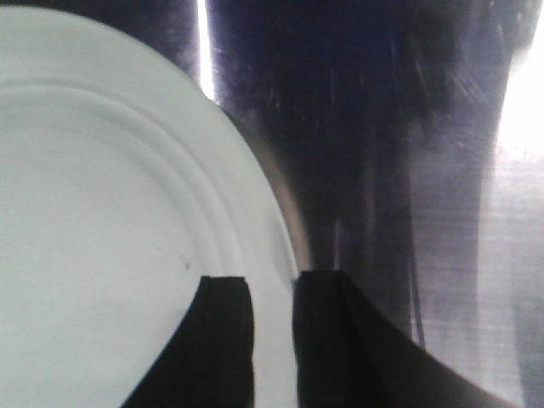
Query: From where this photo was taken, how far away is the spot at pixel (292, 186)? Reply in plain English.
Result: In camera coordinates, the spot at pixel (292, 186) has a depth of 0.162 m.
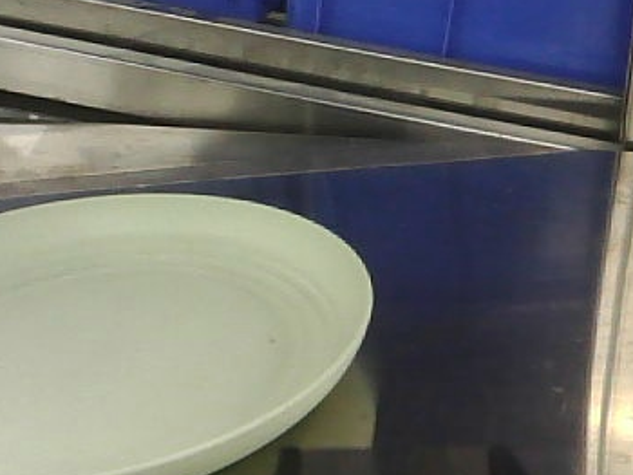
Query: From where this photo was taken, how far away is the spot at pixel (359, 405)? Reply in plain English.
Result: In camera coordinates, the spot at pixel (359, 405) has a depth of 0.348 m.
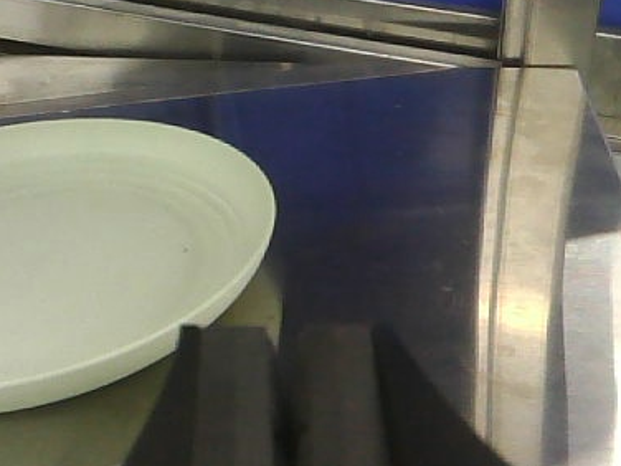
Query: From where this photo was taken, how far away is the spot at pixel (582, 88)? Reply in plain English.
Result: In camera coordinates, the spot at pixel (582, 88) has a depth of 0.561 m.
